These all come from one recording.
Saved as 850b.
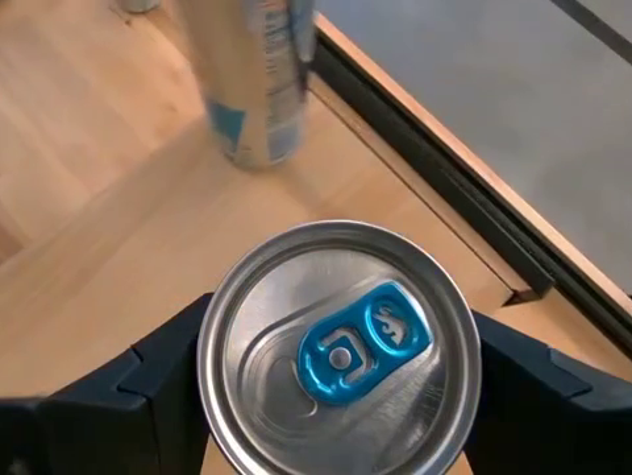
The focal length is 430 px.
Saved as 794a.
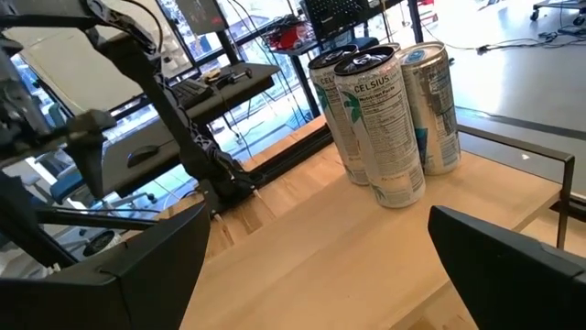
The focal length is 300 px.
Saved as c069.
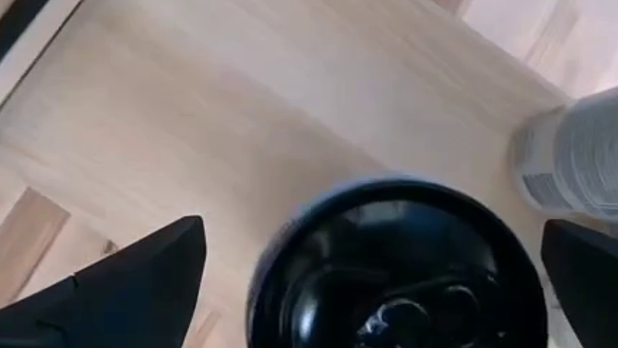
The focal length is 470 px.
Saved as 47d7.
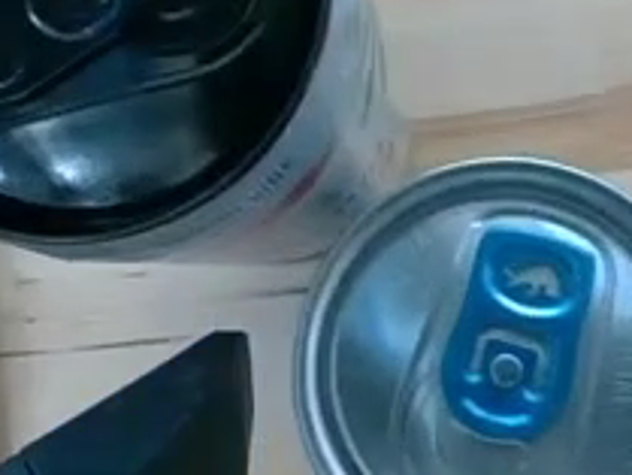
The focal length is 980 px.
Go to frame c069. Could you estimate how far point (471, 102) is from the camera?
240 millimetres.
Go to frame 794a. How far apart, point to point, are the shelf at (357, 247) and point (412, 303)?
77 millimetres.
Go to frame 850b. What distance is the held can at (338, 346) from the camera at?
77 millimetres.
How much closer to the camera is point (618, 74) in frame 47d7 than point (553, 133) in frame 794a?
1439 millimetres.
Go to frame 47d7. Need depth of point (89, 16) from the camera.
105 millimetres.
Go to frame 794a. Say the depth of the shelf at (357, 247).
298 millimetres.
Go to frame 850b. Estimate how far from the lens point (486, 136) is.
1394 millimetres.
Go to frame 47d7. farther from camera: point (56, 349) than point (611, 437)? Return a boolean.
True
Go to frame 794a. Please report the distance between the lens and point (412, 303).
233 millimetres.
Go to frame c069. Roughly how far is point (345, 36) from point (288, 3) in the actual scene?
35 millimetres.
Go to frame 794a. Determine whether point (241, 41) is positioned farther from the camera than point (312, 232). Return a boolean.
True
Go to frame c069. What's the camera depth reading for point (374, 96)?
241 millimetres.
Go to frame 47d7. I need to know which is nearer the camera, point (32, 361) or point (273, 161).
Point (273, 161).
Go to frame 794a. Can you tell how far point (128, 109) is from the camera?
3053 millimetres.
